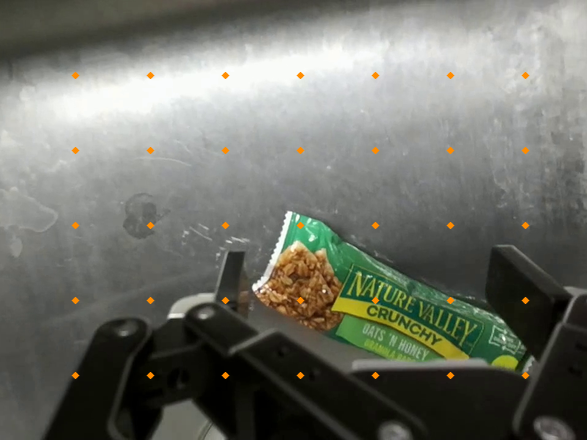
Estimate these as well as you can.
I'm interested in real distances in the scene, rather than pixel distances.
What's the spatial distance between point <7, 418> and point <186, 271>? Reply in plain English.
I'd say 5.8 inches.
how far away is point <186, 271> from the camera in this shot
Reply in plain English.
I'd estimate 9.4 inches.
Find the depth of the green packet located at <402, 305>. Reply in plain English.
The depth is 8.2 inches.
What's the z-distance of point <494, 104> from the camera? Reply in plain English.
Close to 8.3 inches.
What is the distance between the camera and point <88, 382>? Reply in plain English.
About 3.5 inches from the camera.
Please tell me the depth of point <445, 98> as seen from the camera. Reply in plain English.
Estimated at 8.3 inches.
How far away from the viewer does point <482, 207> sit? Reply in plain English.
I'd say 8.6 inches.
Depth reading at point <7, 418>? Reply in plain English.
10.4 inches.
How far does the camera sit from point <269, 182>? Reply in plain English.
8.9 inches.
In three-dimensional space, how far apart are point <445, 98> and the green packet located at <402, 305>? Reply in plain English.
~3.9 inches
